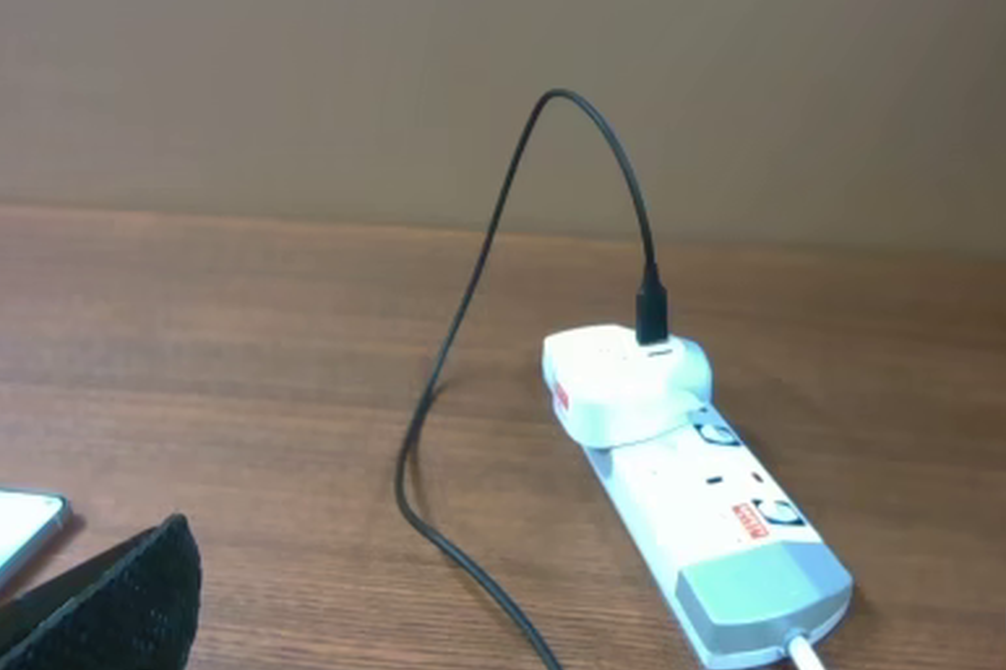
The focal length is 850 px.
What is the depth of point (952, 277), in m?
0.60
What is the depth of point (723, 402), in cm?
45.1
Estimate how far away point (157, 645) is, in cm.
8.7
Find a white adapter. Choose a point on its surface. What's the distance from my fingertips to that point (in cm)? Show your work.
Where the fingertips would meet: pixel (605, 571), depth ≈ 9.5 cm
White adapter: pixel (746, 567), depth ≈ 31.1 cm
Ahead = object depth − fingertip depth = 31.1 − 9.5 = 21.6 cm
Right of the fingertips ≈ 5.2 cm
Down from the fingertips ≈ 7.8 cm
Total distance = √(ahead² + right² + down²) = √(21.6² + 5.2² + 7.8²) = 23.5 cm
